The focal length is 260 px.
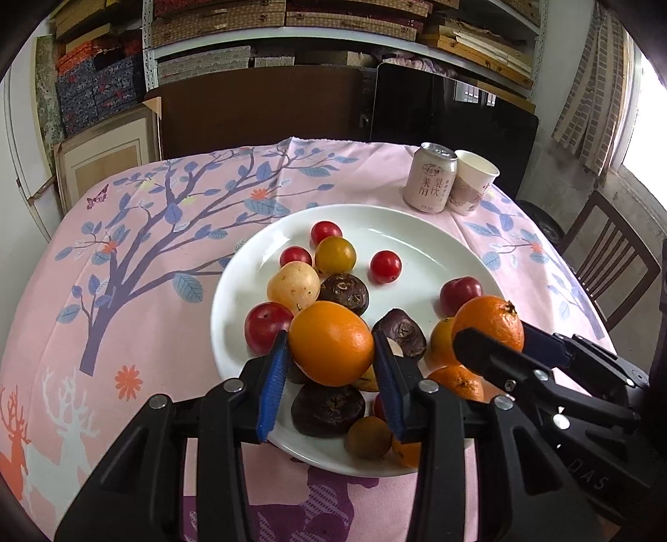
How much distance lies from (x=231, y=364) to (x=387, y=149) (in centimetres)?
48.4

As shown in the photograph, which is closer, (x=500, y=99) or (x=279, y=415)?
(x=279, y=415)

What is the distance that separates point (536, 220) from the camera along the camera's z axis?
3.199 feet

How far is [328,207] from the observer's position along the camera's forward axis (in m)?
0.270

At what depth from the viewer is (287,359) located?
112 millimetres

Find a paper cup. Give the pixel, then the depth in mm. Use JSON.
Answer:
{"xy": [473, 188], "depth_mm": 307}

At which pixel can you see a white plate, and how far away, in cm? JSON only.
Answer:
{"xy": [417, 234], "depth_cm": 27.1}

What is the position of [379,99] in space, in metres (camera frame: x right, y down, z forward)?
(0.191, -0.672, 0.806)

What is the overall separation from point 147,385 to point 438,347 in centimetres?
23.4

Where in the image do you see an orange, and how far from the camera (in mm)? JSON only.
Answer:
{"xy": [332, 342], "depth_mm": 102}

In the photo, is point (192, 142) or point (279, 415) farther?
point (192, 142)

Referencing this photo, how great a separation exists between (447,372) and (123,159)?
3.980 ft

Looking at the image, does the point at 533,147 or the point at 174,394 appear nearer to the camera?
the point at 174,394

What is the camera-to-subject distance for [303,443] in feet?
0.421

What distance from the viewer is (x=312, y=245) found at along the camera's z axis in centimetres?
25.7

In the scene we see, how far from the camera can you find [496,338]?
105 mm

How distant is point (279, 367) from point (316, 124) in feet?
3.419

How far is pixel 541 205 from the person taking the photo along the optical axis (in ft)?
3.578

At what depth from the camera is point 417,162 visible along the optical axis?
306mm

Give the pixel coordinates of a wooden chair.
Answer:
(609, 267)

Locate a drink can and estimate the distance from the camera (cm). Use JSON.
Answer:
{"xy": [432, 184], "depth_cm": 30.6}

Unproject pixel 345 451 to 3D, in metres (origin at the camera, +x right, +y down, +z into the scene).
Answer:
(0.010, 0.108, 0.130)
